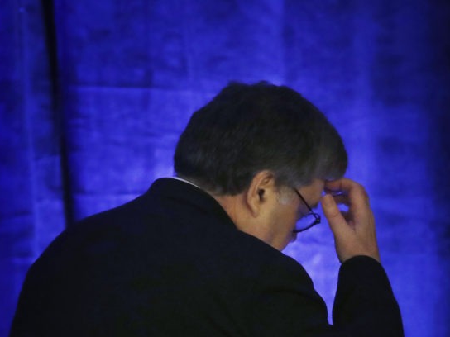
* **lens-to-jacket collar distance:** 1.99 m.
